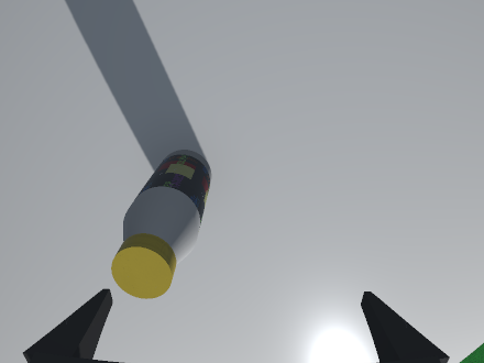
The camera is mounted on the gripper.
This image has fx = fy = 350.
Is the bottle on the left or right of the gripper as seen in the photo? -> left
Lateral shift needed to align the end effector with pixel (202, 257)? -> left: 1.3 in
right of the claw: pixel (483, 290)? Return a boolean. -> true
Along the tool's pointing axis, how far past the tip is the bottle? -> approximately 1.7 in
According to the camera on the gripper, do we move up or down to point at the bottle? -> up
